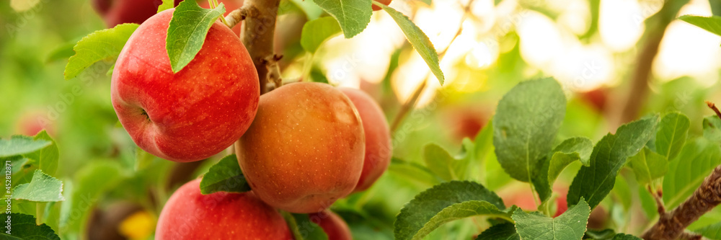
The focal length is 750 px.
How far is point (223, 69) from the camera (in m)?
0.382
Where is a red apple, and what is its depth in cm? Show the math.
Location: (185, 93)
Endpoints: (112, 81), (256, 104)
Apparent size = sqrt((256 - 112)^2 + (104 - 81)^2) = 146 px
Physical size ≈ 7.5 cm
Depth = focal length * physical size / apparent size = 750 * 7.5 / 146 = 38.5 cm
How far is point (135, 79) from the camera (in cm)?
37.7
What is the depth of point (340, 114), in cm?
43.2
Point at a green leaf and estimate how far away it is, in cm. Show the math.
Location: (527, 125)
Endpoints: (509, 174), (545, 78)
Apparent size = sqrt((545 - 509)^2 + (174 - 78)^2) = 103 px
Physical size ≈ 6.3 cm
Depth = focal length * physical size / apparent size = 750 * 6.3 / 103 = 45.9 cm
